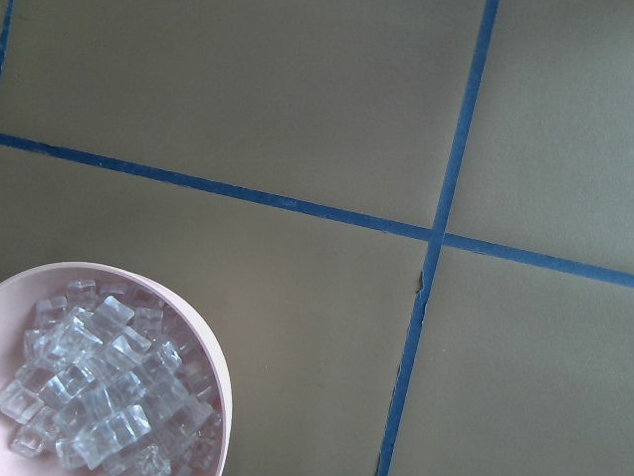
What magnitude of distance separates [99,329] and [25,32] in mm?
278

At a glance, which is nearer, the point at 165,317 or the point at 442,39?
the point at 165,317

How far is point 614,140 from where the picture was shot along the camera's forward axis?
0.358 m

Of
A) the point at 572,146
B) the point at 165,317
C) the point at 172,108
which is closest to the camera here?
the point at 165,317

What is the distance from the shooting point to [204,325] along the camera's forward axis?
1.070ft

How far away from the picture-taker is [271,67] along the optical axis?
1.255 ft

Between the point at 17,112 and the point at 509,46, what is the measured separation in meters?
0.420

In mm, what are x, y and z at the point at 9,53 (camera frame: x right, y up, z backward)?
(-271, 163, -403)

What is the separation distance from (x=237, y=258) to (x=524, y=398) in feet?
0.838

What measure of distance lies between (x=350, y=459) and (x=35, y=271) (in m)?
0.273

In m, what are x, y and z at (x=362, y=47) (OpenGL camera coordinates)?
(0.037, 0.156, -0.376)

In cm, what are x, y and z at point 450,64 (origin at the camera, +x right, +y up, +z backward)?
(10.7, 14.0, -36.9)

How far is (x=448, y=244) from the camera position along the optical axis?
36.8 cm

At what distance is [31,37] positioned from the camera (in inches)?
15.81

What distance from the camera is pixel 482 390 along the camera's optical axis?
365 millimetres

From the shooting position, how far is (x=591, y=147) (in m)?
0.359

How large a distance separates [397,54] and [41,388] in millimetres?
378

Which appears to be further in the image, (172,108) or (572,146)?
(172,108)

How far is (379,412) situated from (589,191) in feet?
0.791

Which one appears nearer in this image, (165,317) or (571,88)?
(165,317)

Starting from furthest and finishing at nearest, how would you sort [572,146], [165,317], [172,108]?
[172,108], [572,146], [165,317]

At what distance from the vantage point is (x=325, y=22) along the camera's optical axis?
0.379 metres

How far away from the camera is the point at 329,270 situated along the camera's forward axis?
377mm
